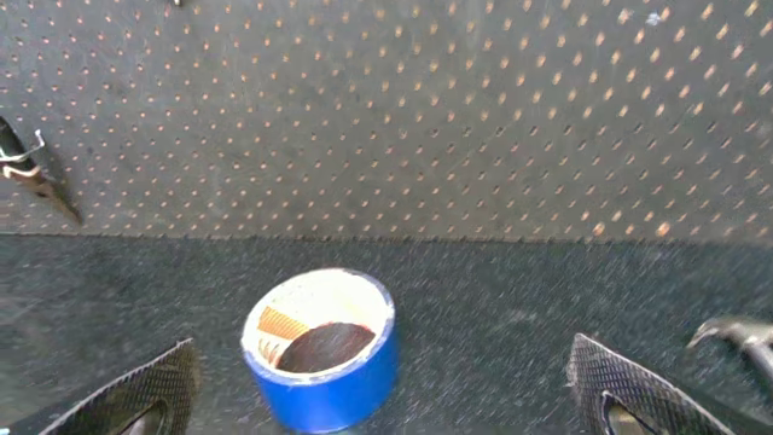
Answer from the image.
I need to know whether the hammer at pixel x=738, y=336 is less than 5 in from the hand's fingertips.
no
